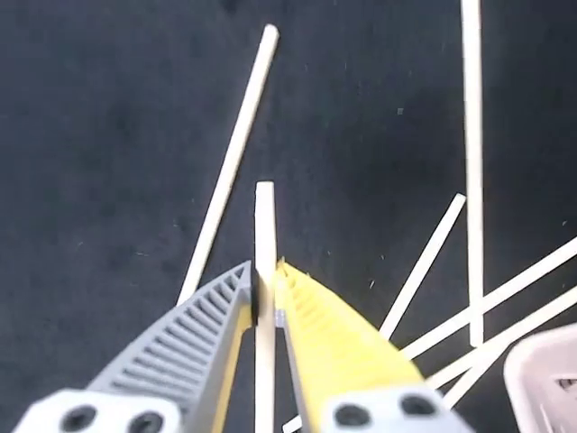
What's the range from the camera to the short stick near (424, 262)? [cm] about 19.2 cm
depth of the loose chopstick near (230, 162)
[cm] about 19.3 cm
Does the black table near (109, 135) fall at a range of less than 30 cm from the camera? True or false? true
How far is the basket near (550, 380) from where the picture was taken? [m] about 0.174 m
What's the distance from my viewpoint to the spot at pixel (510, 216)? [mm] about 186 mm
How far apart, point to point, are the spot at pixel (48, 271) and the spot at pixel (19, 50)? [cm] about 10.7 cm
